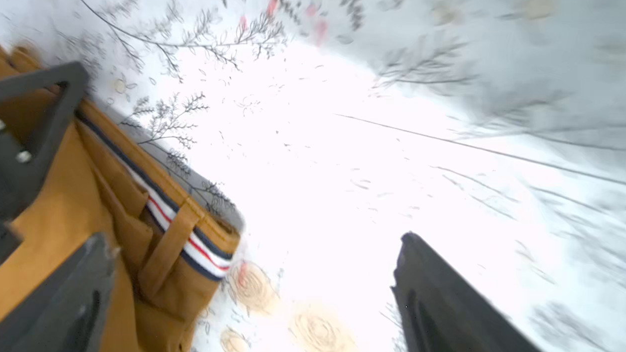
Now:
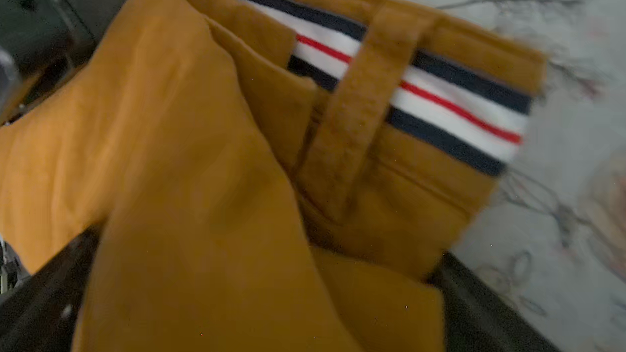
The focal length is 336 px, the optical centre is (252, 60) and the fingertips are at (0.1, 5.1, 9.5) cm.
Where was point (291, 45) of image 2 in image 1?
[144, 203]
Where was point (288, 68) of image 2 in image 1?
[140, 218]
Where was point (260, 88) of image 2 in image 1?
[125, 230]
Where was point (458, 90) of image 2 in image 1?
[207, 248]
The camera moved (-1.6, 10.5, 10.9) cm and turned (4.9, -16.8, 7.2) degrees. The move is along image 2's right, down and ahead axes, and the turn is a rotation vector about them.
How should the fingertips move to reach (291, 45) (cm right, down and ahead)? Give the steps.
Same point in image 1: (144, 203)
Lens distortion: small, but non-square pixels can throw off triangulation
Estimated depth ≈ 10.4 cm
Right of the camera = (x − centre x) × depth ÷ focal length = (291 − 252) × 10.4 ÷ 336 = 1.2 cm
Down from the camera = (y − centre y) × depth ÷ focal length = (45 − 60) × 10.4 ÷ 336 = -0.5 cm
From the fingertips = (right, down, depth) − fingertips = (1.2, -0.5, 10.4) − (0.1, 5.1, 9.5) = (1.1, -5.6, 0.9) cm
Would closing now pinch that exact spot? no
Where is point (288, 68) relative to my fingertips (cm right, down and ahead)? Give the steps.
Same point in image 1: (140, 218)
Lens distortion: small, but non-square pixels can throw off triangulation
Estimated depth ≈ 10.5 cm
Right of the camera = (x − centre x) × depth ÷ focal length = (288 − 252) × 10.5 ÷ 336 = 1.1 cm
Down from the camera = (y − centre y) × depth ÷ focal length = (68 − 60) × 10.5 ÷ 336 = 0.2 cm
From the fingertips = (right, down, depth) − fingertips = (1.1, 0.2, 10.5) − (0.1, 5.1, 9.5) = (1.0, -4.9, 1.0) cm
Would closing now pinch that exact spot? no
